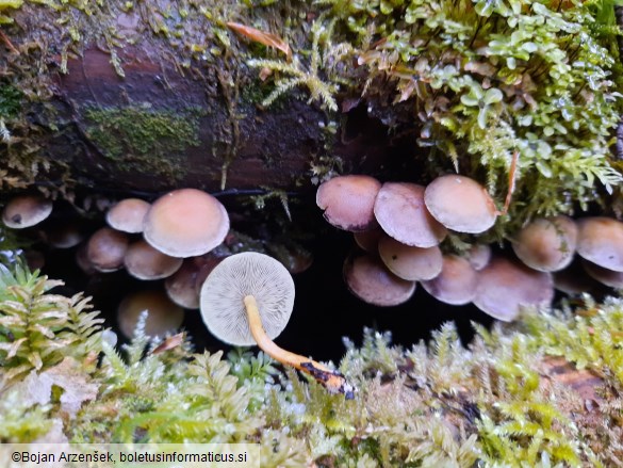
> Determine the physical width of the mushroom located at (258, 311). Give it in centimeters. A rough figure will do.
4cm.
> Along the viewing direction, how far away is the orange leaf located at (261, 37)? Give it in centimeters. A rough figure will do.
23cm.
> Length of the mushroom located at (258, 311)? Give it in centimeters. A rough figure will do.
8cm.
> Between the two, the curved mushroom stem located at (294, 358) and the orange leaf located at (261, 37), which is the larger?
The curved mushroom stem.
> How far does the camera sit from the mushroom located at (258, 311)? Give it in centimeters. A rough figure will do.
25cm.
